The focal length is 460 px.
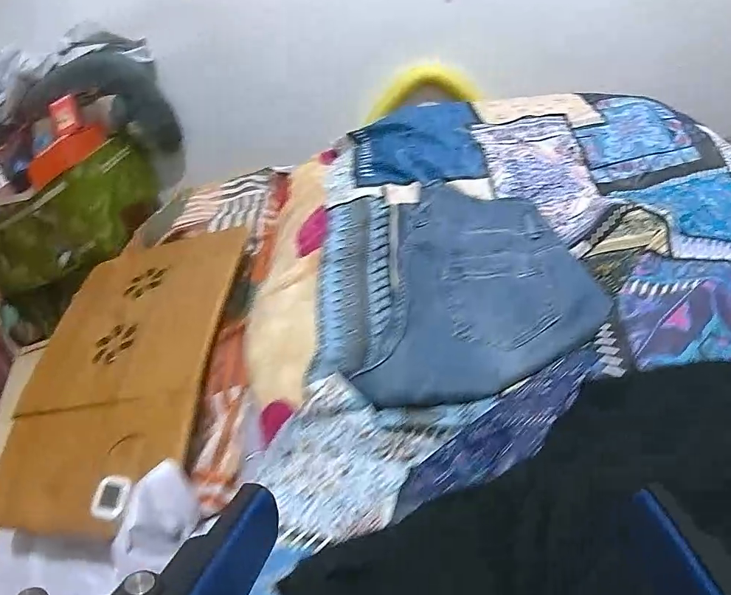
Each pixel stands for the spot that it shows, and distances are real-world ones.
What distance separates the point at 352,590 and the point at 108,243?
1320 mm

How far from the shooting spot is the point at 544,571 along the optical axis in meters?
0.169

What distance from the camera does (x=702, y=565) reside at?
5.6 centimetres

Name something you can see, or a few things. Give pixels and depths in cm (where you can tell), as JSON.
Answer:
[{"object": "white cloth", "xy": [158, 508], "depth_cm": 33.6}, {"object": "stuffed green bag", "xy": [69, 206]}, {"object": "wooden lap table", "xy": [113, 361], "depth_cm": 52.2}, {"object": "patchwork bedspread", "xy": [711, 221], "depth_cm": 40.4}]

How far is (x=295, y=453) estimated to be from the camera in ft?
1.123

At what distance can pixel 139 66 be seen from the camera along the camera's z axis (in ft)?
3.965

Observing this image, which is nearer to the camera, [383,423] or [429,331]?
[383,423]

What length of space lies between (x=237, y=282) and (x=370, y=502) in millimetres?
427

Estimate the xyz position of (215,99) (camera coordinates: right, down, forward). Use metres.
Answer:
(-0.540, -0.688, 1.407)

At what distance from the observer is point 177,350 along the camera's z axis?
20.32 inches

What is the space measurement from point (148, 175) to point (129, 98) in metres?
0.315

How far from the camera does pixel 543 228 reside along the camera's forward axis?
0.531 metres

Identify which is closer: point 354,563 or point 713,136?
point 354,563

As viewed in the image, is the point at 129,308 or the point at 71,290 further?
the point at 71,290

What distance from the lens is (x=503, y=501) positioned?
211 millimetres

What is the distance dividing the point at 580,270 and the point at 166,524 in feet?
1.576

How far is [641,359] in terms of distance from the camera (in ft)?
0.910

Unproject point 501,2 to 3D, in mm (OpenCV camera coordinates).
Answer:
(374, -970, 1192)
